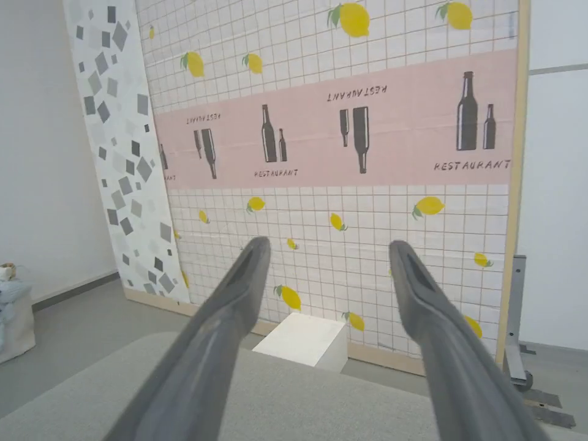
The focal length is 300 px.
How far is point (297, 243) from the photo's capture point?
41.56 inches

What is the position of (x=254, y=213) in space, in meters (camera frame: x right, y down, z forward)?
(-0.141, -0.025, 1.126)

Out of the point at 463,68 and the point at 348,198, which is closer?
the point at 463,68

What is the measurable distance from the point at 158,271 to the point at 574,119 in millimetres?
1713

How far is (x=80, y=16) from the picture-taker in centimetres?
138.2

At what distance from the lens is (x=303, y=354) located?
89.6 cm

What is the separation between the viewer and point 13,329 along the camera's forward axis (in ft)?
4.394

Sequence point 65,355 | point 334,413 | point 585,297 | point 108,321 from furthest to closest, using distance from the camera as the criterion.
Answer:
point 108,321
point 65,355
point 585,297
point 334,413

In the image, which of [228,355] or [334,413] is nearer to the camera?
[228,355]

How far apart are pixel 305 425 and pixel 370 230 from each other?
1.962 ft

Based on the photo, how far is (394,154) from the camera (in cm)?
81.6

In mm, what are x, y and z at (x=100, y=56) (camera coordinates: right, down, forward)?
(-857, -728, 1374)

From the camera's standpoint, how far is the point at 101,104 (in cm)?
144.5

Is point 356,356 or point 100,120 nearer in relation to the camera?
point 356,356

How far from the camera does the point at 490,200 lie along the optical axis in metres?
0.715

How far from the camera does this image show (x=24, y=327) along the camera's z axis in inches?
54.66

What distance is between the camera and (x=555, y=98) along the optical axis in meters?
0.738

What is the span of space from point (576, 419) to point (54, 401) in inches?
45.73

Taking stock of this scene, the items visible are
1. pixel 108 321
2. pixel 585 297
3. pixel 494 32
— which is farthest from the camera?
pixel 108 321

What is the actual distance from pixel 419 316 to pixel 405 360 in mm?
1011

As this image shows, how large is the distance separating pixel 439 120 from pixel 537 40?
1.180 feet

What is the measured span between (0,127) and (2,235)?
0.568 m

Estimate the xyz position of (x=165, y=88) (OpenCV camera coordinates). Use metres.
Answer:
(-0.495, -0.514, 1.203)
